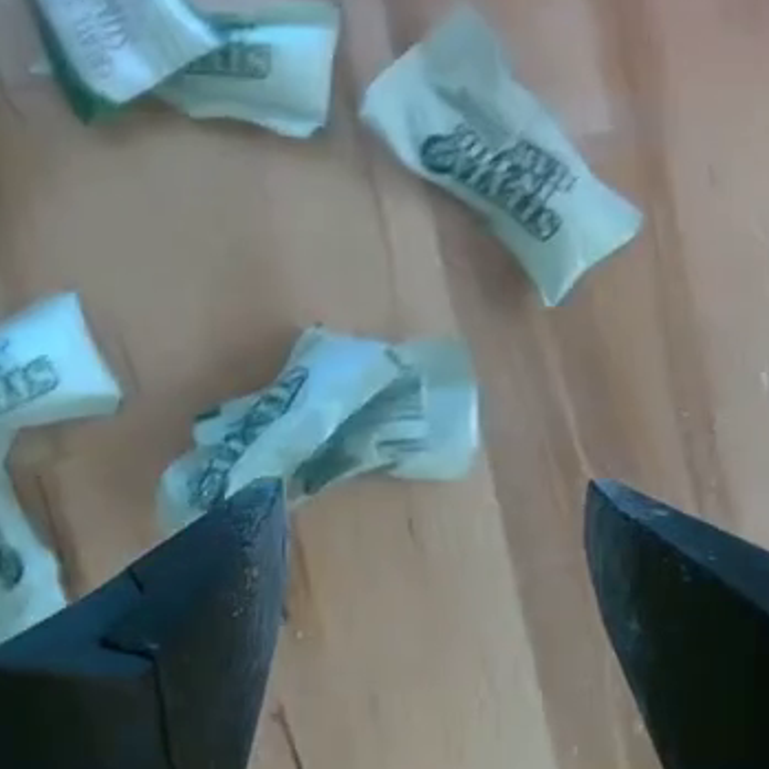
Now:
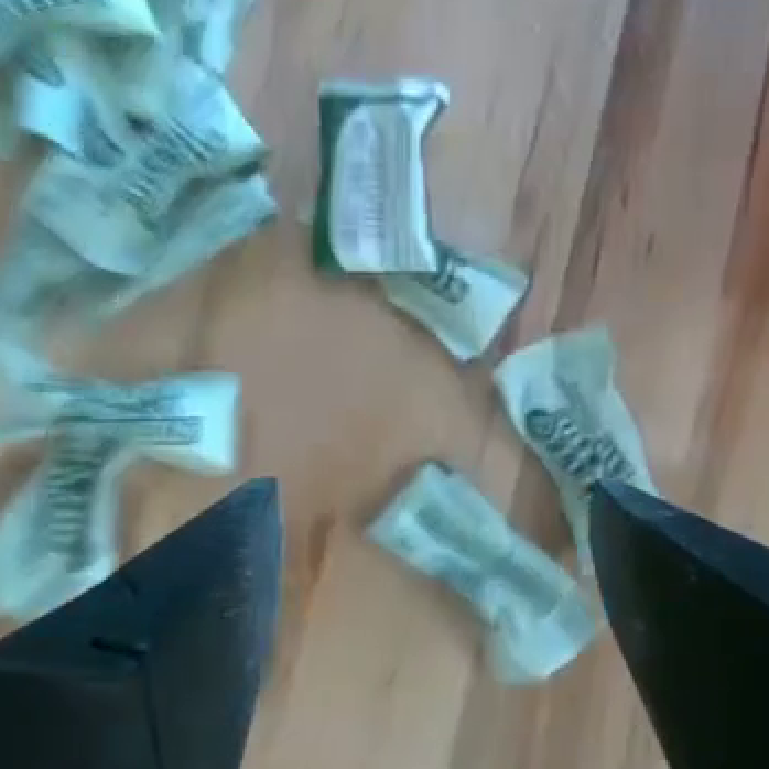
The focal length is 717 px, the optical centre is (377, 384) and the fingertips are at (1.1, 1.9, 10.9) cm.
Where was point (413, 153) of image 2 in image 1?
out of view
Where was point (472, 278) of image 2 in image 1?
[269, 37]
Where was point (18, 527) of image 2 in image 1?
out of view
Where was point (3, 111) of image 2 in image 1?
out of view
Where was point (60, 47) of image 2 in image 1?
out of view
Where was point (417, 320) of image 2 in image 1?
[233, 120]
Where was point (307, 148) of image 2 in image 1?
out of view
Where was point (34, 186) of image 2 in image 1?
out of view
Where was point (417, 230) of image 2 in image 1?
[167, 5]
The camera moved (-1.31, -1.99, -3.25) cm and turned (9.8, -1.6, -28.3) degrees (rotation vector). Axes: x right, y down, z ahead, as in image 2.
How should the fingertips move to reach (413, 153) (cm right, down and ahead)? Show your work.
Same point in image 1: out of view, so can't triangulate
Estimated depth ~ 18.3 cm
Right of the camera = (x - centre x) * depth / focal length = (413 - 377) * 18.3 / 717 = 0.9 cm
Down from the camera = (y - centre y) * depth / focal length = (153 - 384) * 18.3 / 717 = -5.9 cm
From the fingertips = (right, down, depth) - fingertips = (0.9, -5.9, 18.3) - (1.1, 1.9, 10.9) = (-0.2, -7.8, 7.4) cm
Between the fingers? no
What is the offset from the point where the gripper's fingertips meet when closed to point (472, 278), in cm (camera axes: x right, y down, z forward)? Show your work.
Same point in image 1: (269, 37)
Lens distortion: small
With the camera's turn undone = (269, 37) rotated by (-9.8, 1.6, 28.3) degrees = (432, 170)
Parallax in y = 170 - 278 = -108 px
Pixels from centre = 170 - 384 = -214 px
Depth = (focal length * move down - pixels from centre * move ahead) / parallax = (717 * (-1.99) - (-214) * (-3.25)) / (-108) = (-1426.83 - 695.5) / (-108) = -2122.33 / (-108) = 19.7 cm
Right of the camera = (x - centre x) * depth / focal length = (472 - 377) * 19.7 / 717 = 2.6 cm
Down from the camera = (y - centre y) * depth / focal length = (278 - 384) * 19.7 / 717 = -2.9 cm
From the fingertips = (right, down, depth) - fingertips = (2.6, -2.9, 19.7) - (1.1, 1.9, 10.9) = (1.5, -4.8, 8.8) cm
Between the fingers? no
